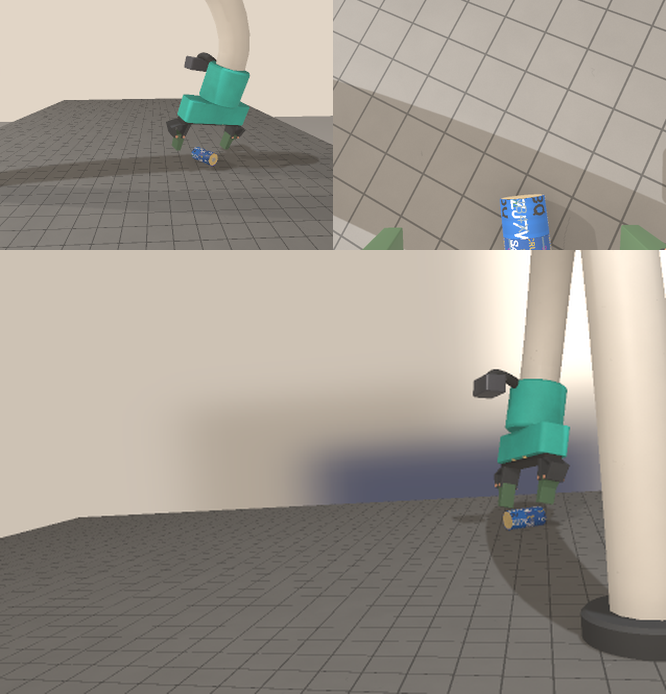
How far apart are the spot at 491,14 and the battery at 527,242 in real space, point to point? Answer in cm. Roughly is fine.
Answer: About 15cm, straight-line.
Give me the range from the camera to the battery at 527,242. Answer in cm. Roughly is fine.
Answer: Roughly 14cm.
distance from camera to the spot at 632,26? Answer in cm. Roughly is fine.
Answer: Roughly 18cm.
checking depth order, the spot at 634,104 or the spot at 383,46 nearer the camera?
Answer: Going with the spot at 634,104.
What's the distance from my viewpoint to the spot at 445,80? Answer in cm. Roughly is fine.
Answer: The camera is 19cm from the spot at 445,80.
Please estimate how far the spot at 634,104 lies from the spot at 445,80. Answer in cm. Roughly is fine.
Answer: Roughly 12cm in a straight line.
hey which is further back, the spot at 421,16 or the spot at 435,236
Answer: The spot at 421,16 is further away.
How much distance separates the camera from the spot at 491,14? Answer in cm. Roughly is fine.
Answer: Its depth is about 20cm.
